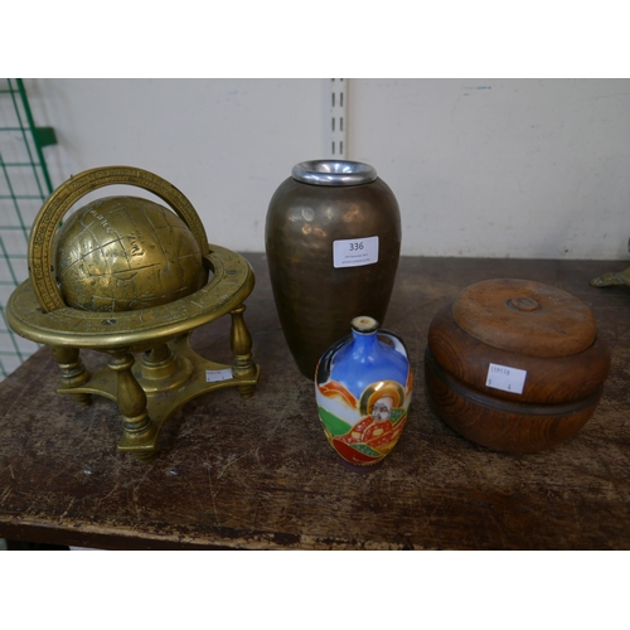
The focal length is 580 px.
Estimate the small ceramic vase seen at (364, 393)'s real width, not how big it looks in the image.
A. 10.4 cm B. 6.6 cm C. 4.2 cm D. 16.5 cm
B

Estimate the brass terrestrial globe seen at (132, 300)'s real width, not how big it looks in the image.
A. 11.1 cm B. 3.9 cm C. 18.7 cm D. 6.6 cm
C

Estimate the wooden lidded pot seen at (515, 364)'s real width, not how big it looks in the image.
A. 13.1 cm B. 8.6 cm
A

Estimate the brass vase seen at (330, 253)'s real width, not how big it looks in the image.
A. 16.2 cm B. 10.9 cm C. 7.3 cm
B

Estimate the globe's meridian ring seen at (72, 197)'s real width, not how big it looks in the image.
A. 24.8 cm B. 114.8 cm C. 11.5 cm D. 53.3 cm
C

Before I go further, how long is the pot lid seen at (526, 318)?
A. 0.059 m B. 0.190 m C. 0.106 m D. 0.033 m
C

